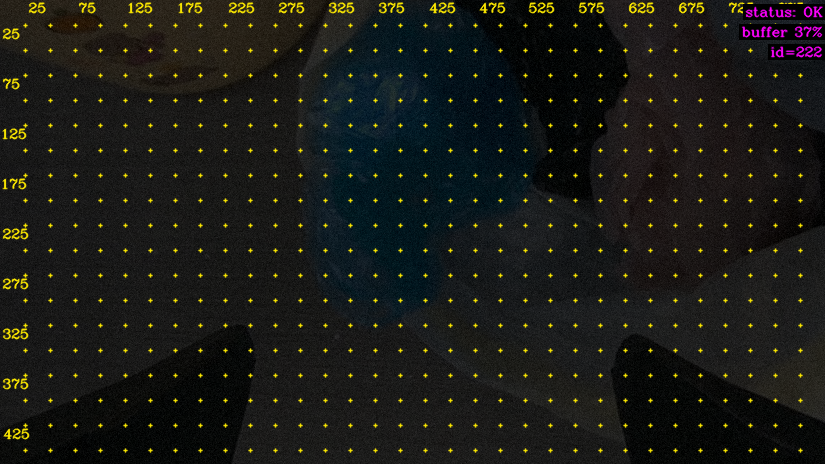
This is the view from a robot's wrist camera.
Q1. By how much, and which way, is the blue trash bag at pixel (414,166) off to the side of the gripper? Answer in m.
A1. left by 0.008

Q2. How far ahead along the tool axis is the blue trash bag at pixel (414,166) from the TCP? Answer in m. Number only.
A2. 0.112

